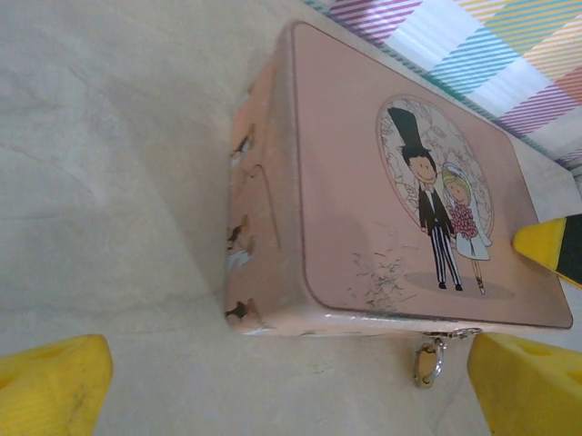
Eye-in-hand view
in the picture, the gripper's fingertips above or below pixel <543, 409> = above
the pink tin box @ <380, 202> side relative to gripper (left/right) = right
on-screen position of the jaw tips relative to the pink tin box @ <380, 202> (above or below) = below
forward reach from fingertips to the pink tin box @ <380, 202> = 4.2 inches
